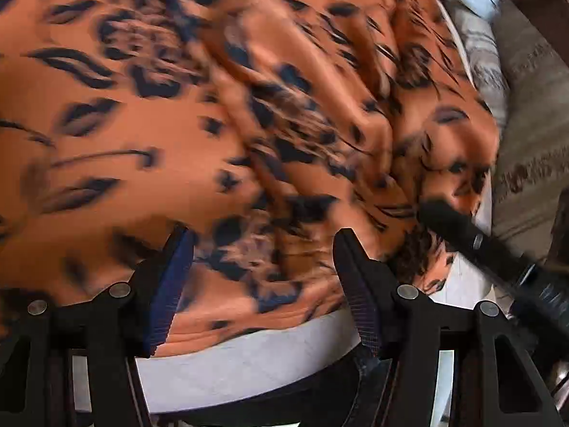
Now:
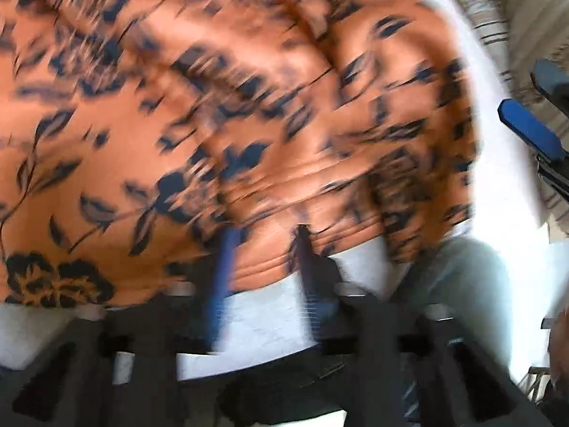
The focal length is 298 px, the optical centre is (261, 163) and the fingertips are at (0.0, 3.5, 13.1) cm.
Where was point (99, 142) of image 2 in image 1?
[145, 161]
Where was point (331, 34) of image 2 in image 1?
[393, 99]
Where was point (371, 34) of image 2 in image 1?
[432, 116]
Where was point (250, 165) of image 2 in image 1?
[311, 224]
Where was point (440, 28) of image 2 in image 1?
[490, 133]
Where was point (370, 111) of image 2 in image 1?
[411, 190]
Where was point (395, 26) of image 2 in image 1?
[456, 117]
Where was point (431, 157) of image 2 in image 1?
[437, 240]
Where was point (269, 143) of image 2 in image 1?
[331, 199]
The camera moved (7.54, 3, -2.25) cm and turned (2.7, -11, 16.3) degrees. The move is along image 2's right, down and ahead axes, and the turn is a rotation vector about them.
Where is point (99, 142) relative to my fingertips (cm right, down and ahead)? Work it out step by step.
Same point in image 1: (145, 161)
Lens distortion: too large to triangulate
Estimated depth ≈ 16.6 cm
Right of the camera ≈ -10.1 cm
Down from the camera ≈ -1.3 cm
From the fingertips = (right, down, depth) - fingertips = (-10.1, -1.3, 16.6) - (0.0, 3.5, 13.1) = (-10.1, -4.8, 3.5) cm
Would the fingertips close on that exact spot? no
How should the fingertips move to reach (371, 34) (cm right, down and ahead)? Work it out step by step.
Same point in image 1: (432, 116)
Lens distortion: too large to triangulate
Estimated depth ≈ 21.0 cm
Right of the camera ≈ 8.7 cm
Down from the camera ≈ -10.2 cm
From the fingertips = (right, down, depth) - fingertips = (8.7, -10.2, 21.0) - (0.0, 3.5, 13.1) = (8.7, -13.7, 7.9) cm
Would the fingertips close on that exact spot? no
